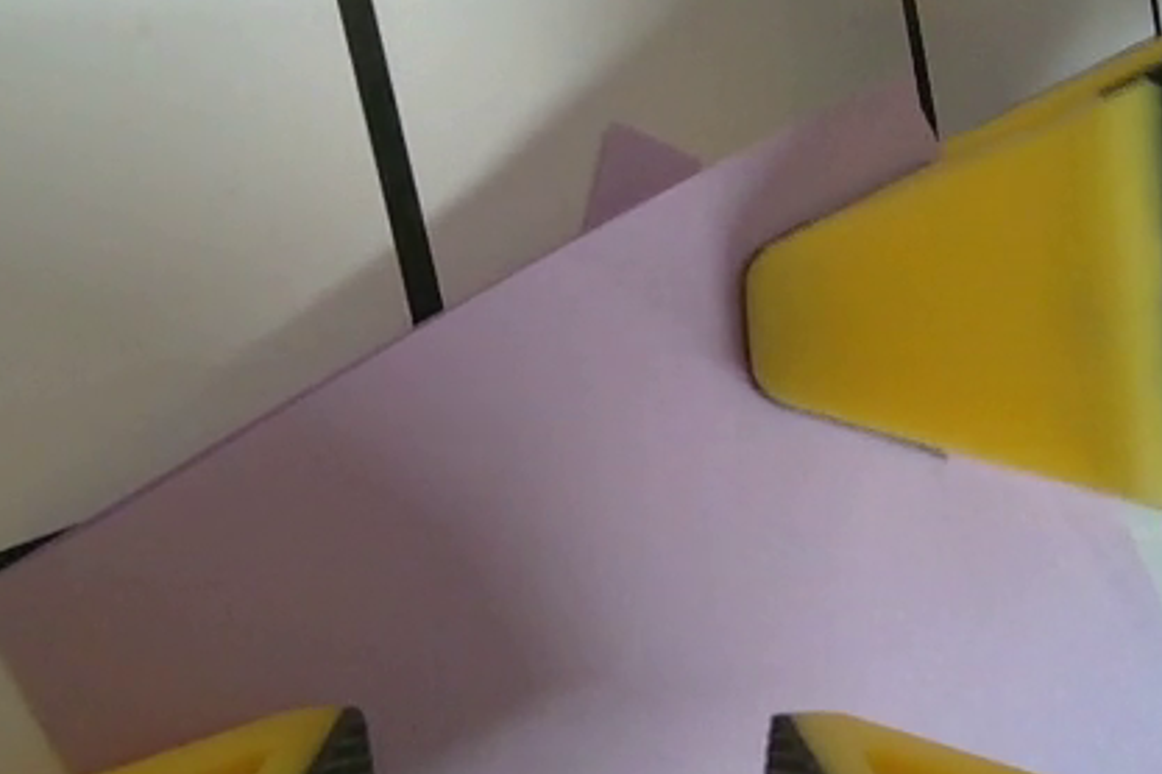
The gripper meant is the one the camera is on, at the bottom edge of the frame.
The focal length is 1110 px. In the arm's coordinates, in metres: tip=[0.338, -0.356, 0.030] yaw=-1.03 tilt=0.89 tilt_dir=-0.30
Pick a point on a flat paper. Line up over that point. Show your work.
Flat paper: pixel (586, 577)
Where the gripper would land: (431, 720)
Offset right in the picture ~ 0.020 m
Offset up in the picture ~ 0.012 m
Picture right, in the arm's axes = (cos(yaw), sin(yaw)) = (cos(-1.03), sin(-1.03)) = (0.515, -0.857)
Picture up, in the arm's axes = (-sin(yaw), cos(yaw)) = (0.857, 0.515)
Move = offset right * picture right + offset up * picture up = 0.020 * (0.515, -0.857) + 0.012 * (0.857, 0.515) = (0.021, -0.011) m
Goal = tip + move = (0.338, -0.356) + (0.021, -0.011) = (0.359, -0.367) m
Length of the move = sqrt(0.021**2 + (-0.011)**2) = 0.024 m
Already lined up (within 0.02 m)? 0.024 >= 0.02, so no
